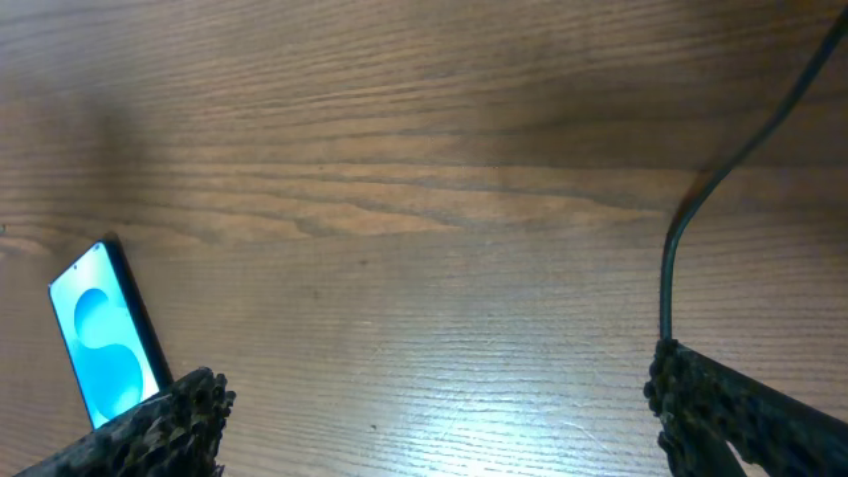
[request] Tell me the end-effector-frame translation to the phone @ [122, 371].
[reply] left by 8.4 in, down by 5.6 in and forward by 6.4 in
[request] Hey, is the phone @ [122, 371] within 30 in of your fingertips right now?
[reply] yes
